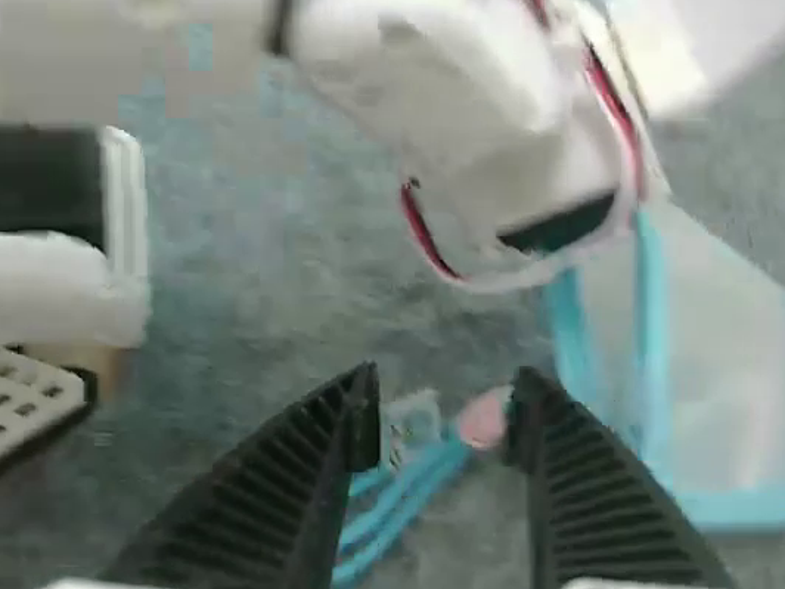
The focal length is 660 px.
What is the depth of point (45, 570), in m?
0.23
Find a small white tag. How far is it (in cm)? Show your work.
Pixel: (413, 424)
Endpoints: (412, 394), (412, 461)
Span in pixels = 461 - 394 = 67 px
Actual span ≈ 2.8 cm
Depth = focal length × actual span / span in pixels = 660 × 2.8 / 67 = 27.6 cm
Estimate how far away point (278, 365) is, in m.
0.28
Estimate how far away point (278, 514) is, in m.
0.09
